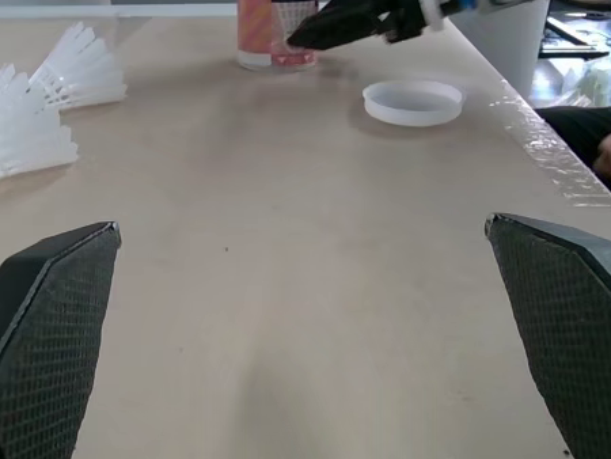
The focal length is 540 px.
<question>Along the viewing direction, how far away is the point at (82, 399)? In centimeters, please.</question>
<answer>8.0 cm</answer>
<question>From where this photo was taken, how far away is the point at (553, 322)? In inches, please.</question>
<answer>3.3 in</answer>
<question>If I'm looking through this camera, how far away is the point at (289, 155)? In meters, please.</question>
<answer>0.289 m</answer>
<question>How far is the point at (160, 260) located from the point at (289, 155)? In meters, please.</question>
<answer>0.109 m</answer>
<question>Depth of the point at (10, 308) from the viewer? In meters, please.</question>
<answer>0.064 m</answer>
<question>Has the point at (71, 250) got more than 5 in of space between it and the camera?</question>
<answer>nope</answer>
